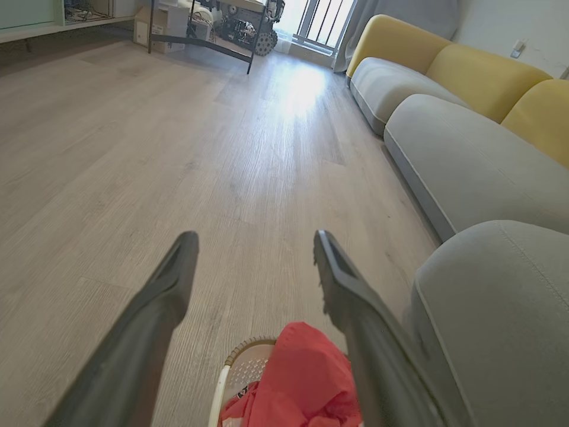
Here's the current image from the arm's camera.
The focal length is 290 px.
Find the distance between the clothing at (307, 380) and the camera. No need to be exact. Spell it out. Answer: four hundred twenty-nine millimetres
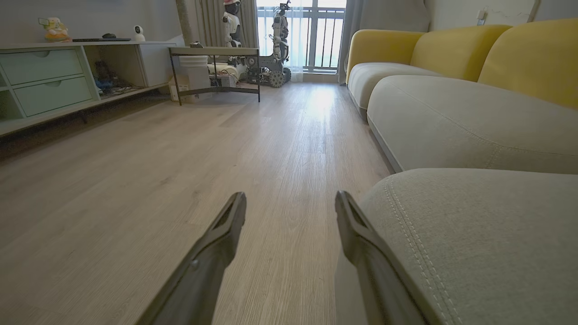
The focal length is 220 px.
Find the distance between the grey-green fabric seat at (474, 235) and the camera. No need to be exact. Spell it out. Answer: one hundred ninety-nine millimetres
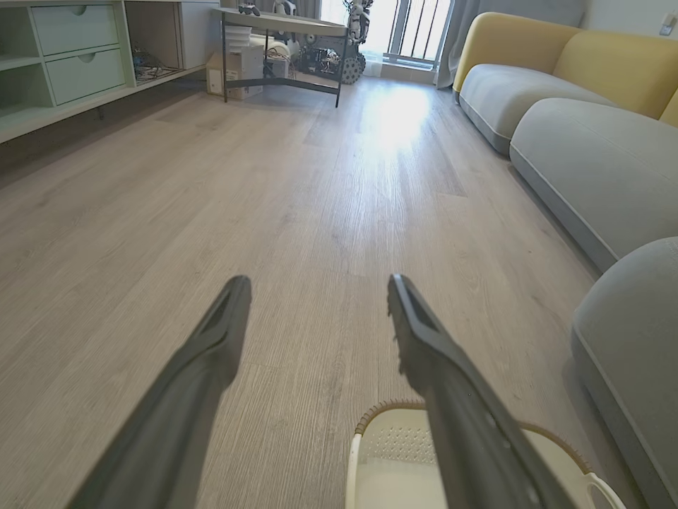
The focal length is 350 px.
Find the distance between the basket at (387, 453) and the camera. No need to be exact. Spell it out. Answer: four hundred eighty-one millimetres
